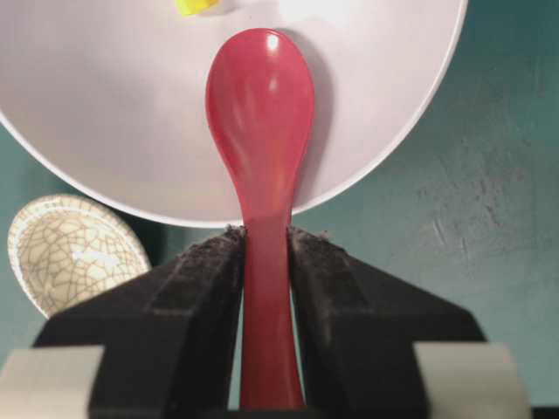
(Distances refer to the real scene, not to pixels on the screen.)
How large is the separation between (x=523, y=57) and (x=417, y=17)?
0.081 meters

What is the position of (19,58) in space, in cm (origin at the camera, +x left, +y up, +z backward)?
(8.5, 5.3, -18.9)

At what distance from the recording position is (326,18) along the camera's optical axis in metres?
0.202

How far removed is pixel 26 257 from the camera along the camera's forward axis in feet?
0.865

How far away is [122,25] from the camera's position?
214 millimetres

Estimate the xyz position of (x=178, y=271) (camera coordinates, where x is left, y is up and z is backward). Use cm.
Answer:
(1.9, -1.0, -11.0)

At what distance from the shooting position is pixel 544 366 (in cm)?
29.5

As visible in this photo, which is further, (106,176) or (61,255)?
(61,255)

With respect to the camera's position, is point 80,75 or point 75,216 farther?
point 75,216

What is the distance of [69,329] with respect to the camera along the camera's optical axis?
3.17 inches

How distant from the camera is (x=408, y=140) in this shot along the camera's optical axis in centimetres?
24.5

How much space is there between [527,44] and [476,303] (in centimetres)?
12.5

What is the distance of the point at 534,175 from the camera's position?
0.810 ft

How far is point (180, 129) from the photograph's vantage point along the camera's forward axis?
0.694 feet

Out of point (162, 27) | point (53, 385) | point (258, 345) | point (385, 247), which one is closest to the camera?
point (53, 385)

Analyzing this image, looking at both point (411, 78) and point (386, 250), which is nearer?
point (411, 78)

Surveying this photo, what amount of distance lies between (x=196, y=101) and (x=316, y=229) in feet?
0.288

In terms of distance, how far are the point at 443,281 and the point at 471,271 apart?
14 mm

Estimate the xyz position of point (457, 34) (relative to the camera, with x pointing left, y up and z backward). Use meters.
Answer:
(-0.049, 0.049, -0.152)

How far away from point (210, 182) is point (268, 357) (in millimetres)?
74

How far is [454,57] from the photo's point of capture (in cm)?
22.7

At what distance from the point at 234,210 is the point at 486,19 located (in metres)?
0.124

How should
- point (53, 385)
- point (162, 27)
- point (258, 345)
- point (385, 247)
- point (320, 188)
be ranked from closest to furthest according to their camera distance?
1. point (53, 385)
2. point (258, 345)
3. point (320, 188)
4. point (162, 27)
5. point (385, 247)
